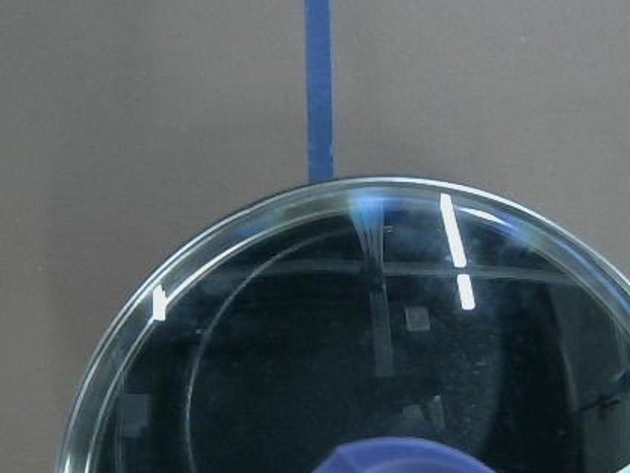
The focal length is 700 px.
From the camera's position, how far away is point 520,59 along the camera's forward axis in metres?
0.274

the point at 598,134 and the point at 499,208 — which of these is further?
the point at 598,134

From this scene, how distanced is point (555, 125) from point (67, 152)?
194 mm

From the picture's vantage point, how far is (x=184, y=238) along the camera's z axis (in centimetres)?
28.4

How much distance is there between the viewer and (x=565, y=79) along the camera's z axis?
27.2 centimetres

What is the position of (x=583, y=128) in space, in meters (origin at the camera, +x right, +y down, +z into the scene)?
(0.107, -0.043, 0.272)

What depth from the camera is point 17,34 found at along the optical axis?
0.948 ft

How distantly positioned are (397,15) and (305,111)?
5.3 cm

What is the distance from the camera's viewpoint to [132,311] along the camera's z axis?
242 millimetres

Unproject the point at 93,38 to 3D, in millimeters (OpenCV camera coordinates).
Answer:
(-88, -79, 287)

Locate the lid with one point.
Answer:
(344, 367)

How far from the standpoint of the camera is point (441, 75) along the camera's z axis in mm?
276

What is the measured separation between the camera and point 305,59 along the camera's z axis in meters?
0.280

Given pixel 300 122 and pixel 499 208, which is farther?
pixel 300 122

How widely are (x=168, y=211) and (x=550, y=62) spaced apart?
0.163 meters

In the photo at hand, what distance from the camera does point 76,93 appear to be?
287 millimetres

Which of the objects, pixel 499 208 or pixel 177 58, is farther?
pixel 177 58

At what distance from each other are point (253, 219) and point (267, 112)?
0.201 feet
